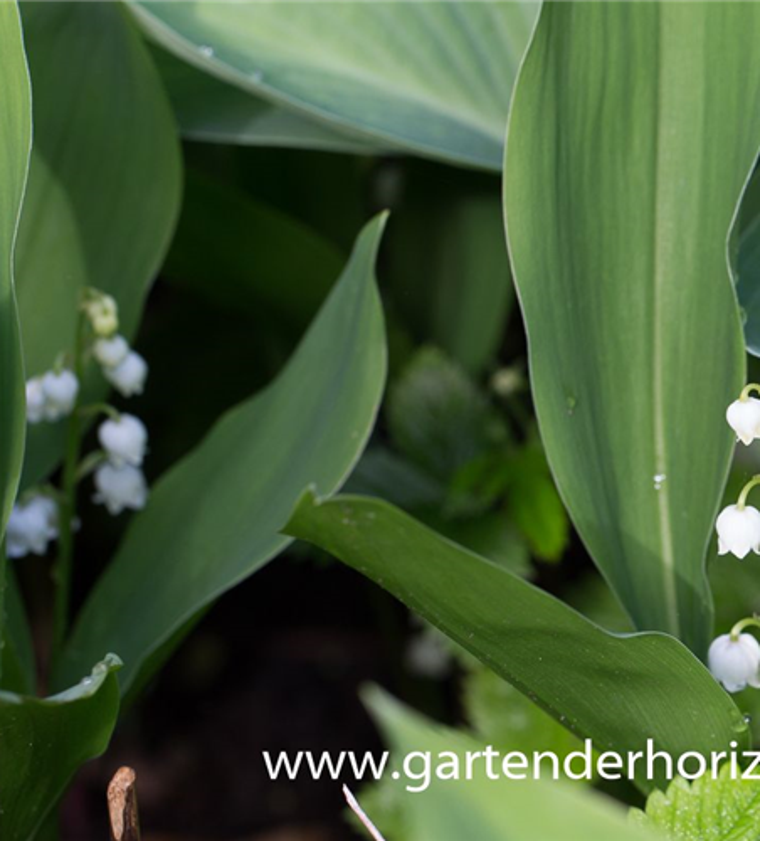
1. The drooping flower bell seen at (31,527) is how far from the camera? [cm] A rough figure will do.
about 25 centimetres
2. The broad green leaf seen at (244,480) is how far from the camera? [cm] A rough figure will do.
about 25 centimetres
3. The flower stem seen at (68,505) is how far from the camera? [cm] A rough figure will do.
about 26 centimetres
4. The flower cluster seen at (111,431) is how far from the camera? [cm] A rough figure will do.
about 26 centimetres
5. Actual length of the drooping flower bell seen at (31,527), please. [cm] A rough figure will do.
about 1 centimetre
